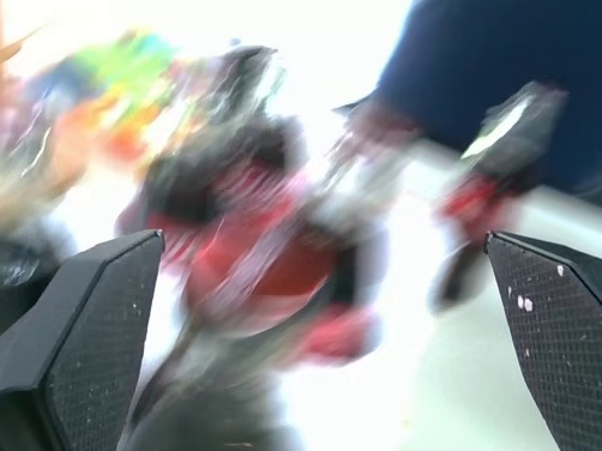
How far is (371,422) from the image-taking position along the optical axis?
0.950 ft

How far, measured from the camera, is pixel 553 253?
0.08 metres

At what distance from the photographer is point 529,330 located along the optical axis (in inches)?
3.55

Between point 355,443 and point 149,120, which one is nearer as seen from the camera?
point 355,443

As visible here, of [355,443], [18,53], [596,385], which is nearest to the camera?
[596,385]

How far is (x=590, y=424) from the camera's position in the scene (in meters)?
0.07

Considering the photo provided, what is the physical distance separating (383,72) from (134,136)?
518 millimetres

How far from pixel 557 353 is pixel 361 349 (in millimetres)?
113

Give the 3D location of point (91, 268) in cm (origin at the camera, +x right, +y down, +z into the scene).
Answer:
(-3.3, 0.7, 7.4)

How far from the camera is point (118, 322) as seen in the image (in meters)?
0.08

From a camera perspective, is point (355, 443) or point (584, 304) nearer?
point (584, 304)

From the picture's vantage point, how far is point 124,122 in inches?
17.93

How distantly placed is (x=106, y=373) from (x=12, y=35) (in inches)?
15.76

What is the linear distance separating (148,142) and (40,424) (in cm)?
43.0

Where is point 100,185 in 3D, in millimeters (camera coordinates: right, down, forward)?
(-187, -37, 431)

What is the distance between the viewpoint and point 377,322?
20.8 cm

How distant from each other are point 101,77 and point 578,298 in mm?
479

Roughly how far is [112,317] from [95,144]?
1.480 ft

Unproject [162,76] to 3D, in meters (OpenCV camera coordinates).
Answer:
(-0.139, -0.150, 0.464)

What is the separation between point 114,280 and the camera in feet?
0.25

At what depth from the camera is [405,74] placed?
78.6 cm

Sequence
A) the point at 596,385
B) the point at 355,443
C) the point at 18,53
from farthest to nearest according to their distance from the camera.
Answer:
1. the point at 18,53
2. the point at 355,443
3. the point at 596,385
